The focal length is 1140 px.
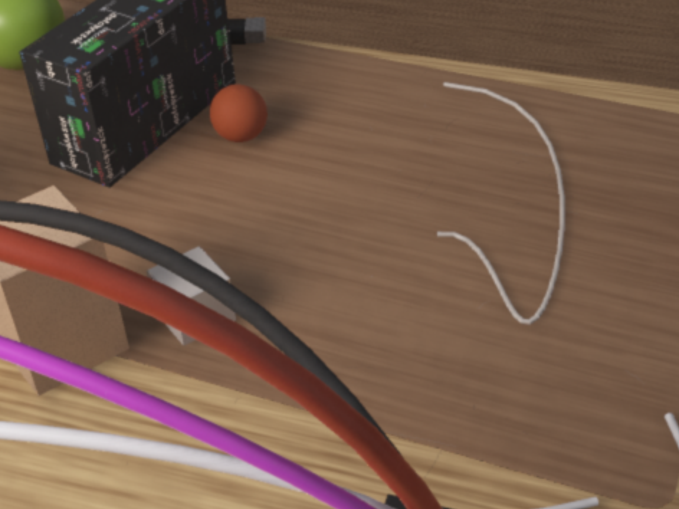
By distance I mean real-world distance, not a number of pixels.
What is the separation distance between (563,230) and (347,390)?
32.6 centimetres

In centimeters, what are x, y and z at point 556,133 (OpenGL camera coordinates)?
(16.3, 9.1, -85.5)

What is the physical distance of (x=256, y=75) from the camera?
0.930 m

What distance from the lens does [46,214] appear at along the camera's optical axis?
1.701 feet

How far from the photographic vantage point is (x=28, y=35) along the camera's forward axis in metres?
0.907

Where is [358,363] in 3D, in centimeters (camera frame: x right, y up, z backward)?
(1.2, -6.6, -68.7)

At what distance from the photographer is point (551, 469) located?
0.622 m

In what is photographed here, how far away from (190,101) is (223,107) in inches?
2.07

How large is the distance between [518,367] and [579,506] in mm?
107

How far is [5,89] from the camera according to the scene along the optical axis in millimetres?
929

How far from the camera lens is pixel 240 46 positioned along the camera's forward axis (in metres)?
0.964

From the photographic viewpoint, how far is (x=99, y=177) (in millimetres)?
824

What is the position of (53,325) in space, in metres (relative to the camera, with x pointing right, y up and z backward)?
(-0.164, -0.041, -0.655)

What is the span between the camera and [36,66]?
785 millimetres

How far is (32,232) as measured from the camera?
64.5 cm
